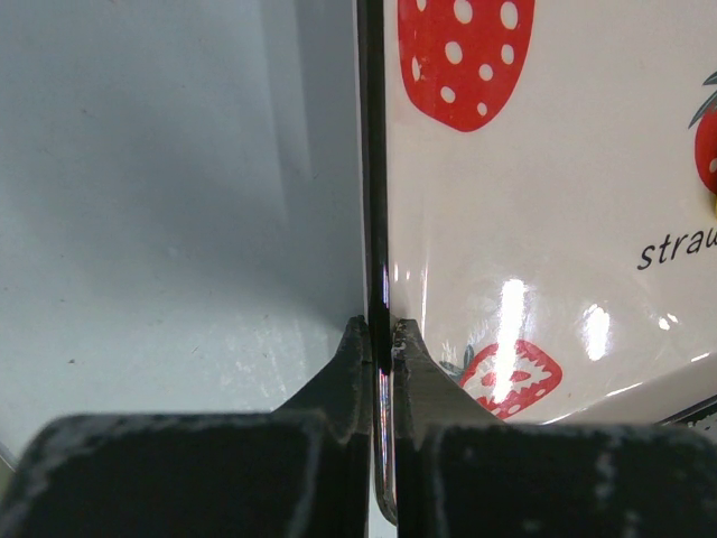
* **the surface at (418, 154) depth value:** 12.7cm
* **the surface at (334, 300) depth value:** 14.0cm
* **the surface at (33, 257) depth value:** 10.7cm
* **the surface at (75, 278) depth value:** 11.2cm
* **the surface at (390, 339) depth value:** 12.8cm
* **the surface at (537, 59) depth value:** 12.6cm
